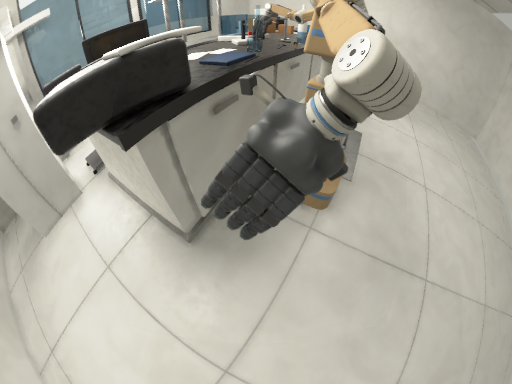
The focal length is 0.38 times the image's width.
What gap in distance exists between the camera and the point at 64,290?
0.80 metres

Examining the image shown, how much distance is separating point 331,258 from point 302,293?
0.28m

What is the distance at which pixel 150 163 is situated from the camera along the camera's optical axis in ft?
2.21

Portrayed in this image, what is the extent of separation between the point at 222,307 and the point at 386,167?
5.989 ft

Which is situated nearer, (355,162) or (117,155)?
(117,155)

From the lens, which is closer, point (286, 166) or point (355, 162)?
point (286, 166)

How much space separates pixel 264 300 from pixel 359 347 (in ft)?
2.08

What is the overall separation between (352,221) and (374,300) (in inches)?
22.33

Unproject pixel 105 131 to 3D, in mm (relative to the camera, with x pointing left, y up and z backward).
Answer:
(488, 196, -470)

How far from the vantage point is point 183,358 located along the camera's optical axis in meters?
0.70

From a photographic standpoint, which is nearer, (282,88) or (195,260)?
(195,260)

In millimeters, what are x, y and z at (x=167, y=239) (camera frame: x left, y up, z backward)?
(578, -310, -1143)

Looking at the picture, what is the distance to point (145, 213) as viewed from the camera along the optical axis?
1262mm

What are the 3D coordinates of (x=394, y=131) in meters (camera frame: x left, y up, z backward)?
(-1.855, 0.810, -2.029)

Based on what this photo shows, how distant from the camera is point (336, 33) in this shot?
0.17 m

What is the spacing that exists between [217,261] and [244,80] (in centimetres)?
103.5

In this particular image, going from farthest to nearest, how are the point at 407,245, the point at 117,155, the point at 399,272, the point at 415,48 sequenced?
the point at 415,48 → the point at 407,245 → the point at 399,272 → the point at 117,155

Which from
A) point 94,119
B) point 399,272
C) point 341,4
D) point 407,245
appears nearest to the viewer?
point 341,4

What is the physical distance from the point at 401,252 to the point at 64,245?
268.3 centimetres

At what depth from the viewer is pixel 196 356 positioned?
0.71m

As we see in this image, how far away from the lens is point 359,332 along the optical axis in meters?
0.77

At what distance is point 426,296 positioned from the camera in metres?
0.82

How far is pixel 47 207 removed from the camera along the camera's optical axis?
102.0cm
